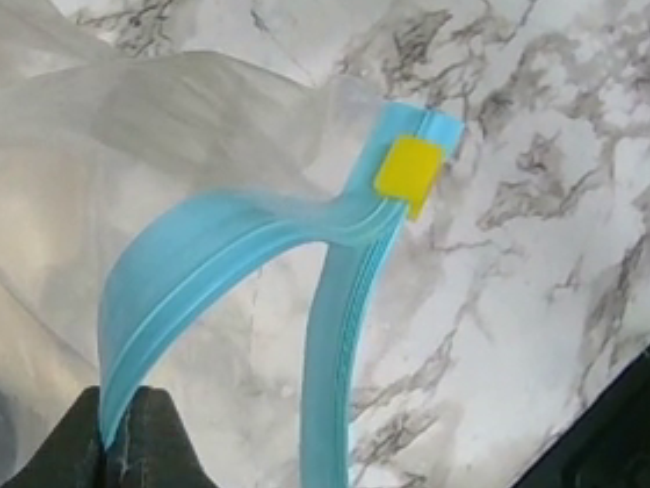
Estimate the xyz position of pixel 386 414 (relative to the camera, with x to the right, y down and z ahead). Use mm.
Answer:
(25, 74, 444)

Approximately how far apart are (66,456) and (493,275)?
1.301 ft

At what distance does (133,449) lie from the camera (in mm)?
111

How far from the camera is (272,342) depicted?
1.343 feet

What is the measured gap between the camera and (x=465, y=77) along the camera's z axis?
0.49 m

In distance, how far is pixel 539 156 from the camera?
517 mm

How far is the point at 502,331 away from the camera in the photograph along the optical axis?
0.49 metres

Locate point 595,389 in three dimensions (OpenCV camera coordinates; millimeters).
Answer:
(133, 74, 530)

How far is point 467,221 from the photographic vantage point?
482 mm

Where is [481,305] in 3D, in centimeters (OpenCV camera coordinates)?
(7.0, 2.9, 48.4)

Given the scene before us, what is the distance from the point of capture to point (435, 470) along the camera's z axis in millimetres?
459

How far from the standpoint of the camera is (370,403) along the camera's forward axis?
0.44 metres

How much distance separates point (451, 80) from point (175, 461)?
39.4cm

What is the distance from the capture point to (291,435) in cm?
41.1
